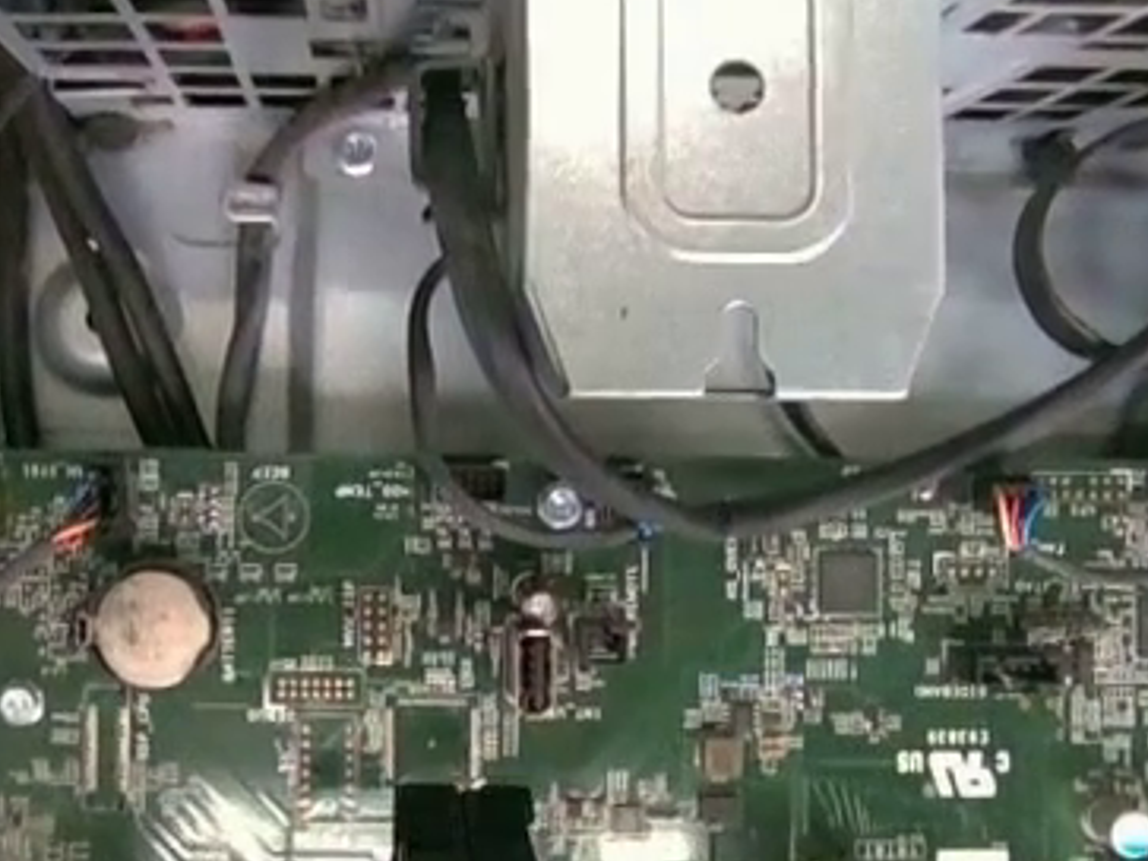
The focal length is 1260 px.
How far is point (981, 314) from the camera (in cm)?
23.9
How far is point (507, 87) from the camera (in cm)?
15.4
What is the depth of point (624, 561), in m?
0.223
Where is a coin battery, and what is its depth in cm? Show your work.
Location: (147, 628)
Edge pixels: (109, 670), (192, 587)
Apparent span = sqrt((192 - 109)**2 + (670 - 587)**2) = 117 px
Real span ~ 2.0 cm
Distance from the camera = focal length * real span / apparent span = 1260 * 2.0 / 117 = 21.5 cm
